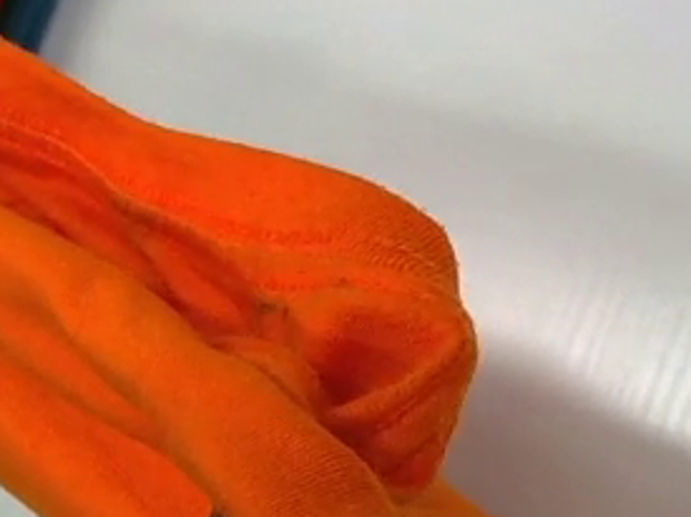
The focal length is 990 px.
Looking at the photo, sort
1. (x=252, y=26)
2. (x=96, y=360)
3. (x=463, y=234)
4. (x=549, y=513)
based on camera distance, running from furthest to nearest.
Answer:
(x=252, y=26) > (x=463, y=234) > (x=549, y=513) > (x=96, y=360)

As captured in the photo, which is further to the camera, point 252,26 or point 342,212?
point 252,26

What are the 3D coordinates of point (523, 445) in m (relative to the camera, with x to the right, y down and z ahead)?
(0.056, 0.059, 0.310)

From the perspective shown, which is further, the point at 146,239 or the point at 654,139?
the point at 654,139

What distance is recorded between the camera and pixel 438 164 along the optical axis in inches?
13.98

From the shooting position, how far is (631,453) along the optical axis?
29.2 centimetres

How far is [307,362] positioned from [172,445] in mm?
23

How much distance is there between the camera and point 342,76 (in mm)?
390

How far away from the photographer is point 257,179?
0.165 metres

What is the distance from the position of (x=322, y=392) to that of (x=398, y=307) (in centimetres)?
1.6

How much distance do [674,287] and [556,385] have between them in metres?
0.046

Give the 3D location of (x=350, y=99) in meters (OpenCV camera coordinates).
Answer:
(0.002, -0.058, 0.385)

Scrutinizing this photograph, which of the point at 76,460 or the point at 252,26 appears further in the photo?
the point at 252,26

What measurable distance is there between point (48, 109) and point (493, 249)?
175mm

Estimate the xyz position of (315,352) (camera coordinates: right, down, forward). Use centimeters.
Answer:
(-0.4, 1.4, 14.1)

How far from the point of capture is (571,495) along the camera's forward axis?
29.7 centimetres

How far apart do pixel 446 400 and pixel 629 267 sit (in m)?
0.190

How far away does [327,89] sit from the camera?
0.392 metres

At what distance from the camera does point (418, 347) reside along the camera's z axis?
0.453 feet

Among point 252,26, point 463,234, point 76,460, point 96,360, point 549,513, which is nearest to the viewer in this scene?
point 96,360

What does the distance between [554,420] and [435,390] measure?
7.25 inches

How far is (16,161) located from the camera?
7.84 inches

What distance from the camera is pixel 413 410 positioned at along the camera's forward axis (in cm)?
13.2
